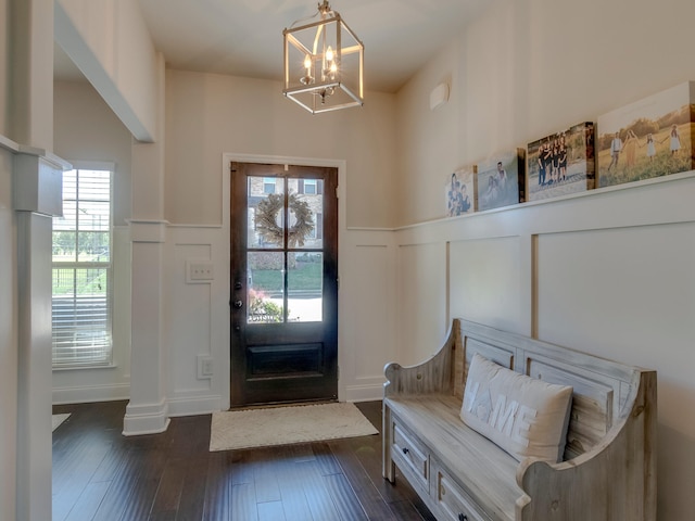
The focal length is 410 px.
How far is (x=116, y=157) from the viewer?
3576 mm

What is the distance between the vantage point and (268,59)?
3.13 metres

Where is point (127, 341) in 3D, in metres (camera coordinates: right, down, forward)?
(-1.96, 0.72, 3.61)

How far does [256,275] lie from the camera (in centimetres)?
345

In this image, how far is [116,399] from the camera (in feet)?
11.7

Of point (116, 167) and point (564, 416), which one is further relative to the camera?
point (116, 167)

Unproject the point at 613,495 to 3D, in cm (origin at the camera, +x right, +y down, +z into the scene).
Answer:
(84, 74, 128)

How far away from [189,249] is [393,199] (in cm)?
186

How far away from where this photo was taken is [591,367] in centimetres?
150

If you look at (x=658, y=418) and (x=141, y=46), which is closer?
(x=658, y=418)

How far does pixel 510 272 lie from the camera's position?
2.19m

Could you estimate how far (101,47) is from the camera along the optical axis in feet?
5.92

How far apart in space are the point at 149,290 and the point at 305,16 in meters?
2.19

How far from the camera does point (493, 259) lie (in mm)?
2342

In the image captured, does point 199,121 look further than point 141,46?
Yes

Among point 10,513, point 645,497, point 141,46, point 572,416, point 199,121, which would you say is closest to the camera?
point 10,513

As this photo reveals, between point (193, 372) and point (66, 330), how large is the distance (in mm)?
1230

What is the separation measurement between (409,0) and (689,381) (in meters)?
2.36

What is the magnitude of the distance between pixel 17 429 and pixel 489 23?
2.91m

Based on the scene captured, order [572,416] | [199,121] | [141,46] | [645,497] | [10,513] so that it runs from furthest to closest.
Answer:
[199,121] > [141,46] > [572,416] > [645,497] > [10,513]

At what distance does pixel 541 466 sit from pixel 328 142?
9.99 feet

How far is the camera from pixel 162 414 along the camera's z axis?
304 centimetres

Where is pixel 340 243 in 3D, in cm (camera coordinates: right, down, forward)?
(-6, -15, 364)
